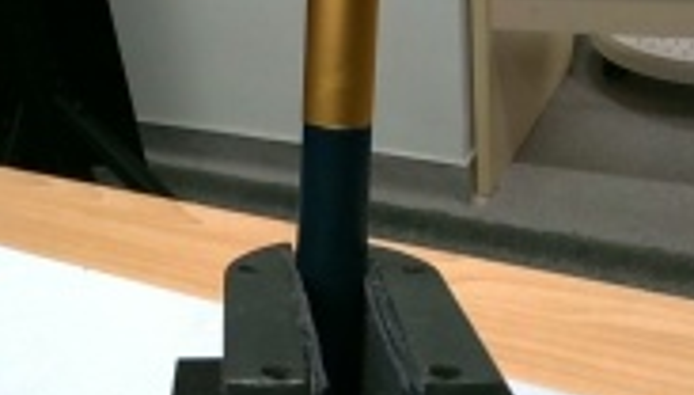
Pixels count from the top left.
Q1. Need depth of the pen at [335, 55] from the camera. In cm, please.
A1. 9.1cm

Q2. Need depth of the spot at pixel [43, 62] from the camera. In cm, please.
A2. 137.0cm

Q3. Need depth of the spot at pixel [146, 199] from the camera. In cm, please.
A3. 51.5cm

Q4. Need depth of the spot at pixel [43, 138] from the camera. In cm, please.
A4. 143.9cm

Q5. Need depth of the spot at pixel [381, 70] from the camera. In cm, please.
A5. 147.3cm

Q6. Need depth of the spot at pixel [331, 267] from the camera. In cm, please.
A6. 9.6cm

